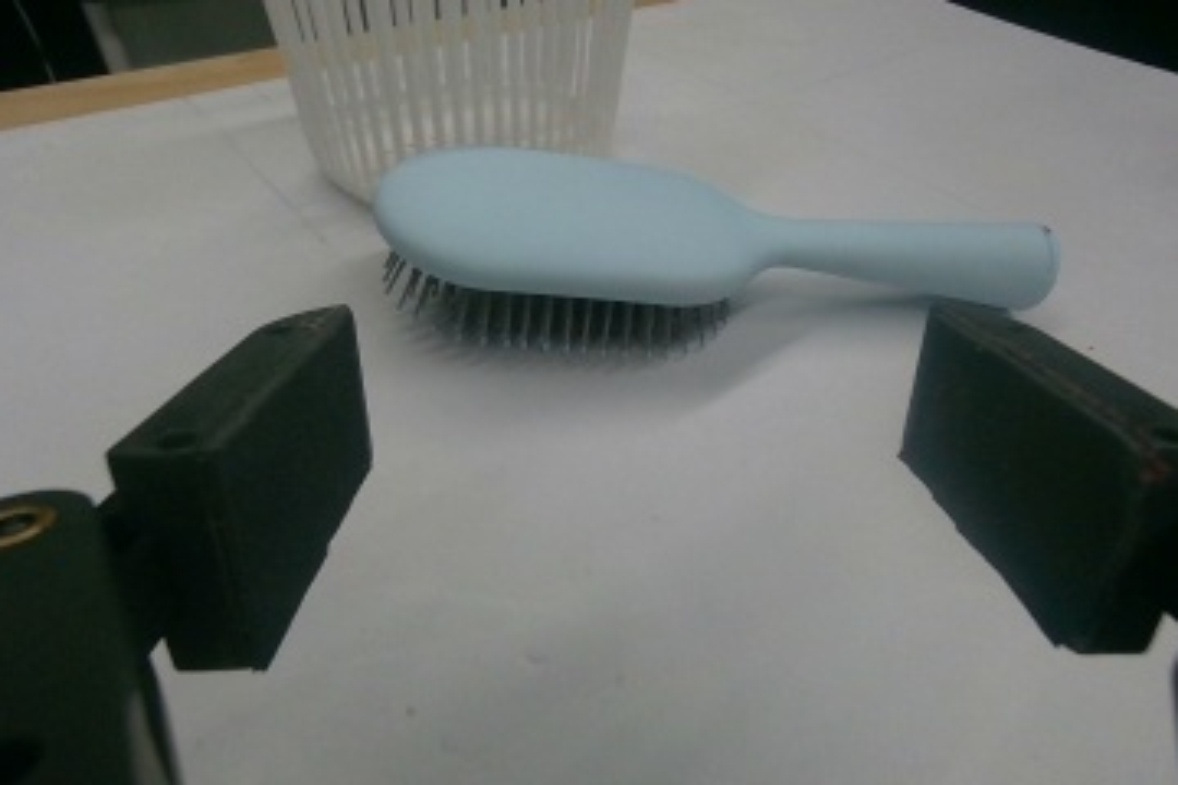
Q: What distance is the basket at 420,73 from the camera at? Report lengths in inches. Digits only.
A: 9.4
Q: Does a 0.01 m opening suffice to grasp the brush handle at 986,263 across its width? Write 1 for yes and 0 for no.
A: 0
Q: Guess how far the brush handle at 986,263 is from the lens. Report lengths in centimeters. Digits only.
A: 23.2
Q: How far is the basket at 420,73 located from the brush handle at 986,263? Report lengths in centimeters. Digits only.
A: 19.9
